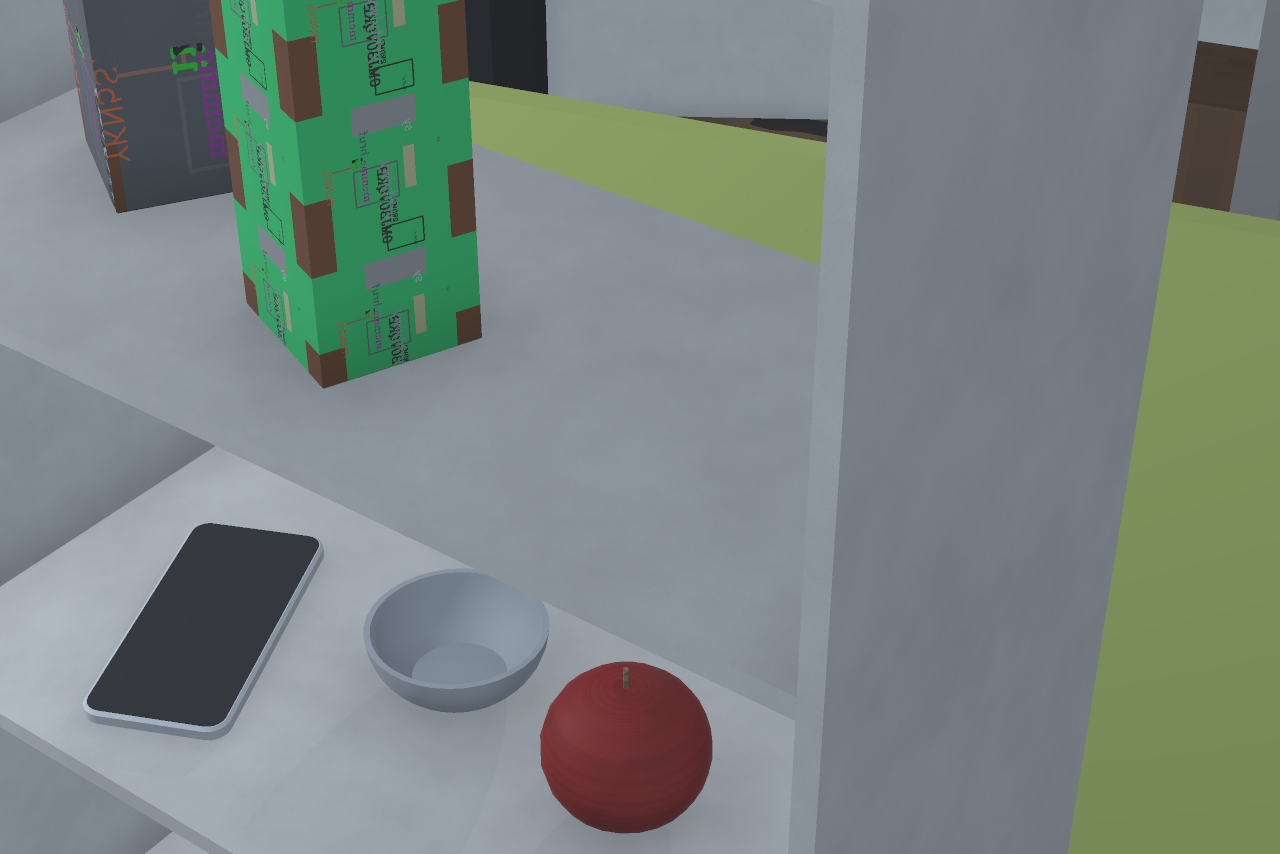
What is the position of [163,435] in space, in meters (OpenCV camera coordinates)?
(-0.254, 0.005, 1.140)

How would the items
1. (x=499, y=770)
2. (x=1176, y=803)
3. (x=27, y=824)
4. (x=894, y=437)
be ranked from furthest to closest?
1. (x=1176, y=803)
2. (x=27, y=824)
3. (x=499, y=770)
4. (x=894, y=437)

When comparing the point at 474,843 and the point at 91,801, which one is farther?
the point at 91,801

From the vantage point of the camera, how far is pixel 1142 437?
52.99 inches

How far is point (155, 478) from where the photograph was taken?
45.14 inches

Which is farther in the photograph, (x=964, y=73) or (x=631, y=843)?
(x=631, y=843)

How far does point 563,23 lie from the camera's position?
3.812m

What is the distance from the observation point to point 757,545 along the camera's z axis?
2.363 ft

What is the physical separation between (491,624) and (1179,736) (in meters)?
0.626

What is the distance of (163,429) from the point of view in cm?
113.9

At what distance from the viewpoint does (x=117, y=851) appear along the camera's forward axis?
4.032ft

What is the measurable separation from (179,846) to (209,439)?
54.0 cm

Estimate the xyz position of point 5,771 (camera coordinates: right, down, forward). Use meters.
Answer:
(-0.335, 0.182, 1.128)

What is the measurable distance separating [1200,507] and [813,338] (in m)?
0.611

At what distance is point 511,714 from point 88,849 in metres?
0.341

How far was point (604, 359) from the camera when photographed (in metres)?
0.814

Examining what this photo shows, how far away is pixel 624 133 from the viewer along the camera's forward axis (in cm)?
136.4

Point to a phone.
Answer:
[205,632]
